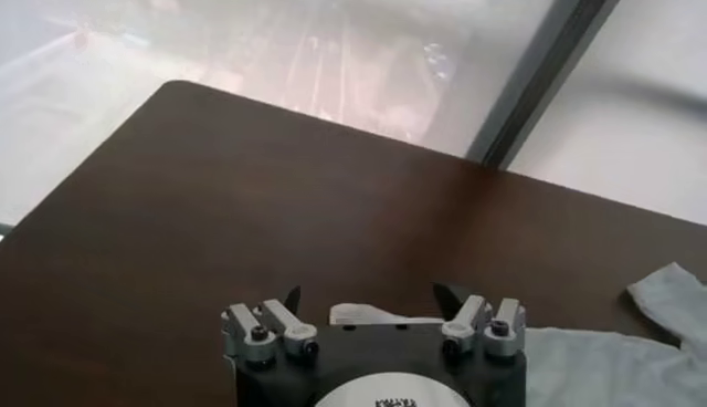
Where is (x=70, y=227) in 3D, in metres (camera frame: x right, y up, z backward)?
(-0.209, -0.016, -0.264)

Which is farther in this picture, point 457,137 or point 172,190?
point 457,137

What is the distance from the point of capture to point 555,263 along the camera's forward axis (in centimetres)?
40.3

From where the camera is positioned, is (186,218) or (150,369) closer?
(150,369)

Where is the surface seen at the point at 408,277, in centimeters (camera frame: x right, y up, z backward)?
(4.7, -6.4, -32.7)

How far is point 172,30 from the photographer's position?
1.929ft

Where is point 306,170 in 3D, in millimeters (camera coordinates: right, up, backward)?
(-53, 37, -397)

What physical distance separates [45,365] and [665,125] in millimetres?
973

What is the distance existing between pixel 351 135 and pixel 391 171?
0.264 feet

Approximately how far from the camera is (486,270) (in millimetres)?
363

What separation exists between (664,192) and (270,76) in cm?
89.2

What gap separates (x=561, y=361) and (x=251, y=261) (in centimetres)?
26.6

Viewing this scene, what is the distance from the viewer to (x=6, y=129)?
0.690 m

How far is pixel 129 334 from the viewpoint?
22.2cm

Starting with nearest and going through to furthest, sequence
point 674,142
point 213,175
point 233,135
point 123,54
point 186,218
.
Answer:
point 186,218 → point 213,175 → point 233,135 → point 123,54 → point 674,142

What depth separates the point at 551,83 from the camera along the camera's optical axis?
2.111ft

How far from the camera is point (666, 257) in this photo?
482mm

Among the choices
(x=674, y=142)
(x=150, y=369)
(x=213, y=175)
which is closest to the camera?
(x=150, y=369)

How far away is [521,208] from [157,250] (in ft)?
1.361

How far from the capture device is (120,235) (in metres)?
0.272

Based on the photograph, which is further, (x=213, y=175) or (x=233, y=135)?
(x=233, y=135)

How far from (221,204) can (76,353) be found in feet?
0.501

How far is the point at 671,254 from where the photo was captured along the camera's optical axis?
19.27 inches
